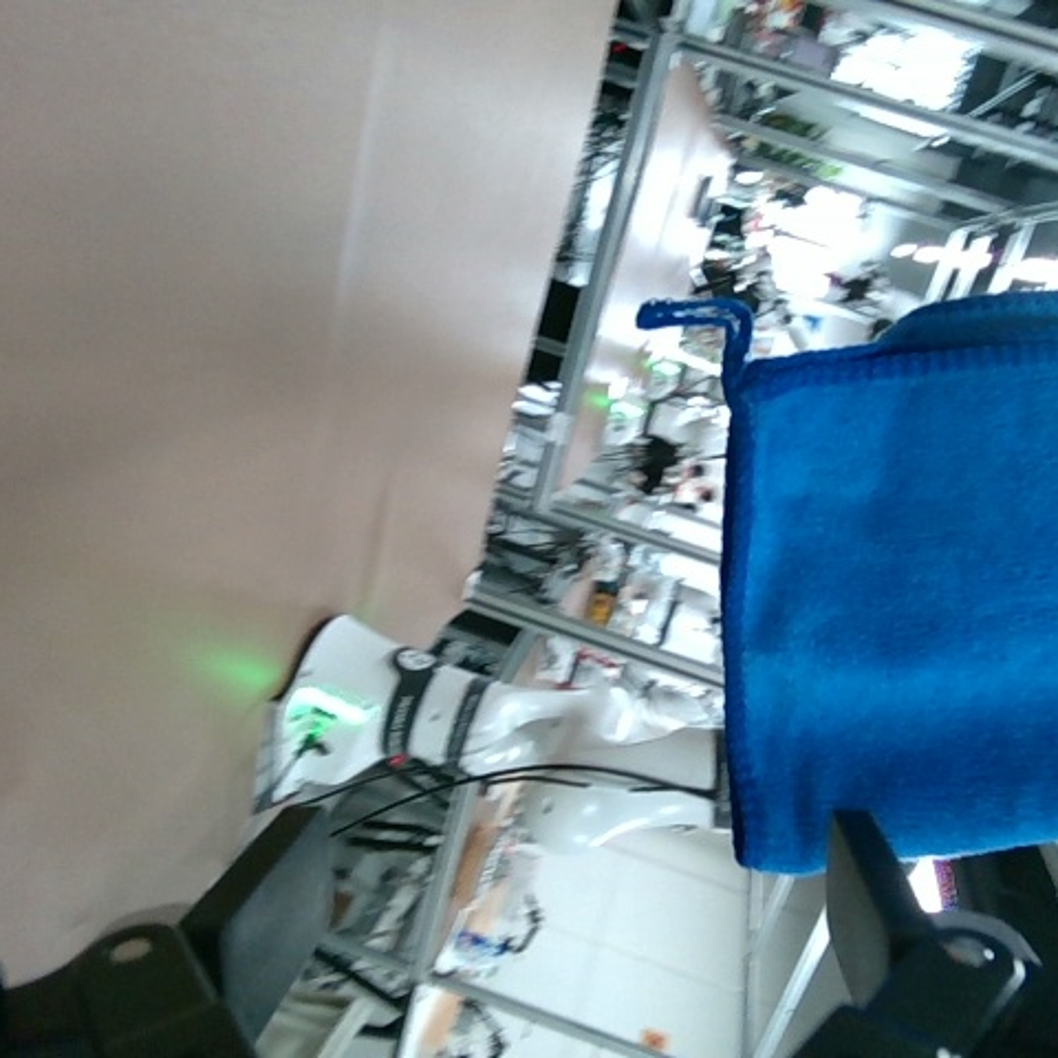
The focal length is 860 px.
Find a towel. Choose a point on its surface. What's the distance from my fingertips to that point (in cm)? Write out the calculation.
Where the fingertips would meet: at (579, 861), depth ≈ 16.4 cm
Towel: at (968, 596), depth ≈ 17.1 cm
Forward = object depth − fingertip depth = 17.1 − 16.4 = 0.7 cm
Right of the fingertips ≈ 7.8 cm
Down from the fingertips ≈ -5.1 cm
Straight-line distance = √(forward² + right² + down²) = √(0.7² + 7.8² + (-5.1)²) = 9.3 cm
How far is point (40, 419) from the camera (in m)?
0.49
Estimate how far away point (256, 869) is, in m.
0.13
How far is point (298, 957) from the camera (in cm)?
14.0
